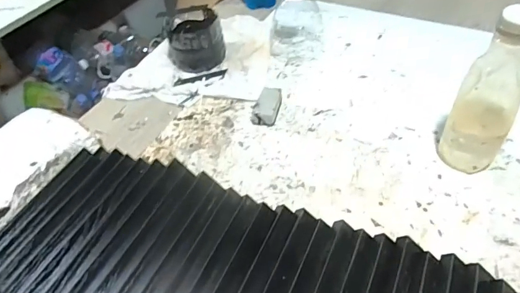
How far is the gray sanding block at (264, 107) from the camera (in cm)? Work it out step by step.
Edge pixels: (272, 88), (260, 125)
Physical size ≈ 6.5 cm
Size in pixels = √((272 − 260)² + (125 − 88)²) = 39 px
Focal length ≈ 400 px
Distance from the camera = focal length × physical size ÷ size in pixels = 400 × 6.5 ÷ 39 = 66.7 cm
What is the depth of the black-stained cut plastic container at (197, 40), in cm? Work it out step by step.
Edge pixels: (201, 9), (201, 72)
Physical size ≈ 11.8 cm
Size in pixels = 72 − 9 = 63 px
Distance from the camera = focal length × physical size ÷ size in pixels = 400 × 11.8 ÷ 63 = 74.9 cm
